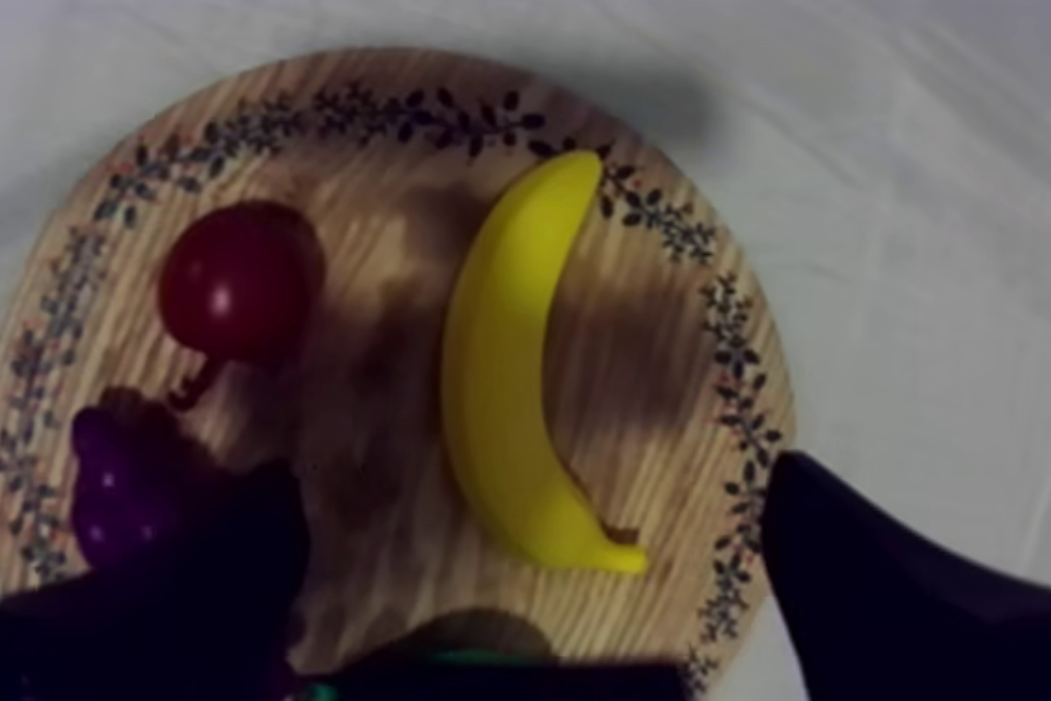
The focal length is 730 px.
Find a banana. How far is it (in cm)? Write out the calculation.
Location: (522, 494)
Edges: (510, 188), (553, 564)
Span in pixels = √((553 − 510)² + (564 − 188)²) = 378 px
True span ≈ 12.2 cm
Depth = focal length × true span / span in pixels = 730 × 12.2 / 378 = 23.6 cm
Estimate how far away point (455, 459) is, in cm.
22.4
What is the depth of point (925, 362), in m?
0.301
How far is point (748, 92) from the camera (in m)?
0.261
